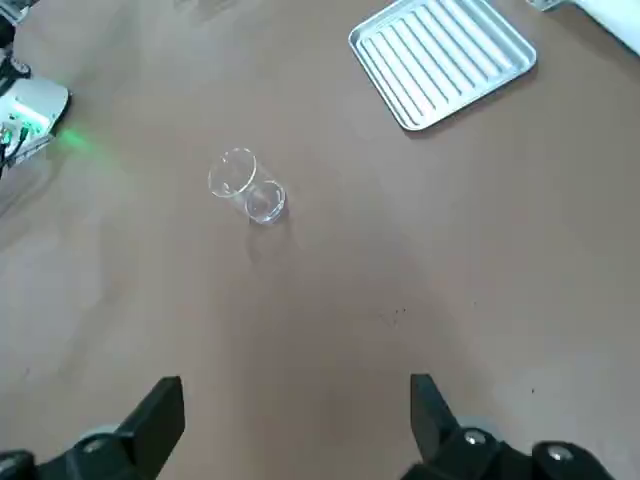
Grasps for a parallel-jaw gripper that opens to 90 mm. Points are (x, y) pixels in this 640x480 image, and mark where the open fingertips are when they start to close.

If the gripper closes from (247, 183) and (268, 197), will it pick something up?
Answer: Yes

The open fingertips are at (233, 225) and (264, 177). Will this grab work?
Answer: No

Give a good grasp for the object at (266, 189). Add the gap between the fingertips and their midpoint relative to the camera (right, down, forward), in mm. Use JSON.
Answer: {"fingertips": [[238, 212], [267, 164]], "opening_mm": 89, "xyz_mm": [-106, -84, 608]}

